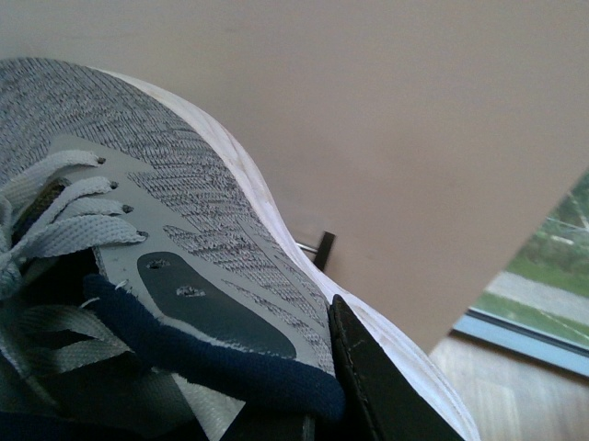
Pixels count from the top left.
Query: the spot at pixel (x=160, y=25) further from lens than the spot at pixel (x=326, y=194)
(Y/N)
Result: N
Query: Is it the spot at pixel (x=416, y=405) or the spot at pixel (x=236, y=96) that's farther from the camera?
Result: the spot at pixel (x=236, y=96)
Query: What's the front-to-back distance from the spot at pixel (x=363, y=65) to the spot at pixel (x=525, y=421), relative to the camera?
Result: roughly 68.8 cm
